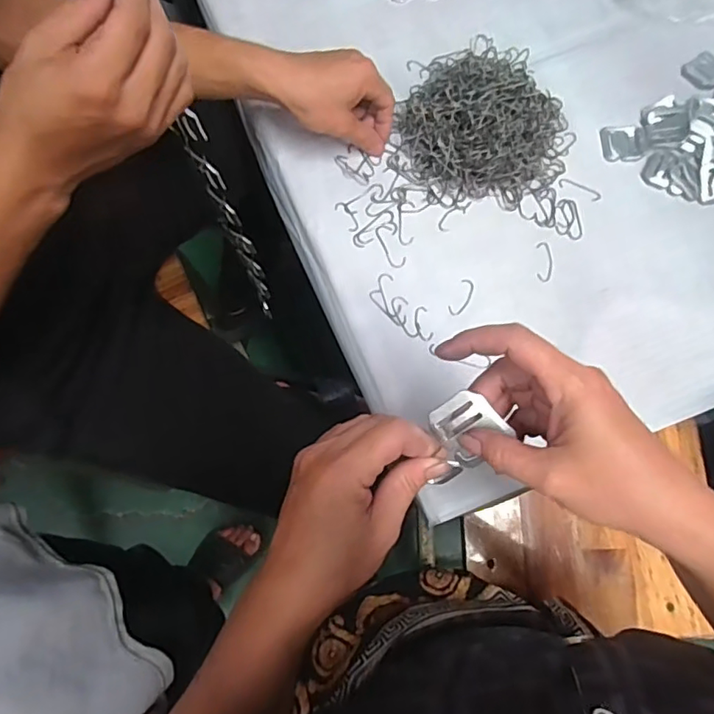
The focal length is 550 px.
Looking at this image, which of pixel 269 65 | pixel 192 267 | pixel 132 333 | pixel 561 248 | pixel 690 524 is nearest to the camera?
pixel 690 524

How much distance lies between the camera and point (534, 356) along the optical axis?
10.45 inches

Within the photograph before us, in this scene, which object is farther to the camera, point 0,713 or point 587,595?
point 587,595

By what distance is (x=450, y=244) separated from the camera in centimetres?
52.3

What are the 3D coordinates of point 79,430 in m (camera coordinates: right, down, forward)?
(-0.278, 0.074, 0.554)

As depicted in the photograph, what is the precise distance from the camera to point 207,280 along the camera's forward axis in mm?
1127

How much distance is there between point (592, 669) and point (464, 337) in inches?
6.67

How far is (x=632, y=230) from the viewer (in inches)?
20.35

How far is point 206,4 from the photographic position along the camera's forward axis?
0.621m

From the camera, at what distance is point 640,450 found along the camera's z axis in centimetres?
25.2

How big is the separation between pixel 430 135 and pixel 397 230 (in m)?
0.095

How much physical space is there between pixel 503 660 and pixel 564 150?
0.468 m

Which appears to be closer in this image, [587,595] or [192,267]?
[587,595]

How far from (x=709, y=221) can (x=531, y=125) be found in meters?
0.201

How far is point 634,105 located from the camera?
22.03 inches

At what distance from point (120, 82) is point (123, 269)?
29.8 centimetres

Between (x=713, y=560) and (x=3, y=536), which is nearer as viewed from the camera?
(x=713, y=560)

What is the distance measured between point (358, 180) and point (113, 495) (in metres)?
1.005

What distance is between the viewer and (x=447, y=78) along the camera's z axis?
511 millimetres

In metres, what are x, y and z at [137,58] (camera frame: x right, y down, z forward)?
(-0.122, -0.165, 0.304)

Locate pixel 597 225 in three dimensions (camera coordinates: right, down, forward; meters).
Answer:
(0.231, -0.126, 0.521)

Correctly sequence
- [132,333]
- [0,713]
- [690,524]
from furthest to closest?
[132,333], [0,713], [690,524]

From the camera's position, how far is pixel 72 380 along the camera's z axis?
1.774 ft
